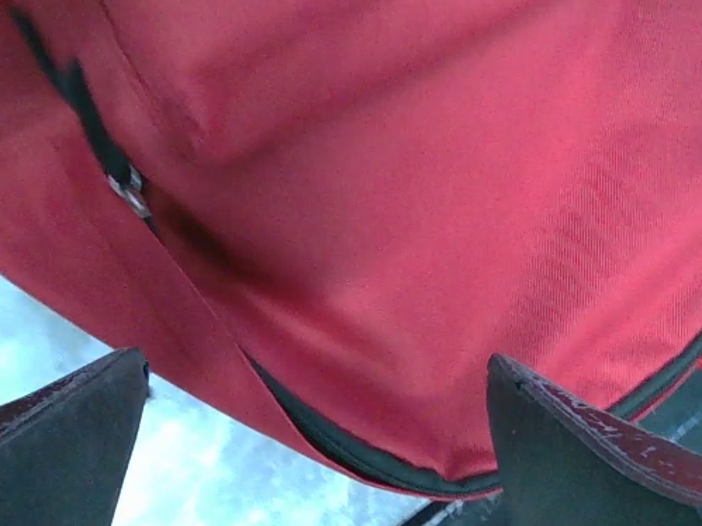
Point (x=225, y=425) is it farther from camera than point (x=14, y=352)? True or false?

true

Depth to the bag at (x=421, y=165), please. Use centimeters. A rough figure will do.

24

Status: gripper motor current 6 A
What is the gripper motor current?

6 A

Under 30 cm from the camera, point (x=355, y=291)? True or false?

true

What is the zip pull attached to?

The red fabric item

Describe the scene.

A large piece of red fabric, which looks like a bag, fills most of the view, with a zip pull at the upper left and dark trim along its lower edge. Two dark gripper fingers reach in from the bottom corners. A pale, brightly lit surface shows at the lower left.

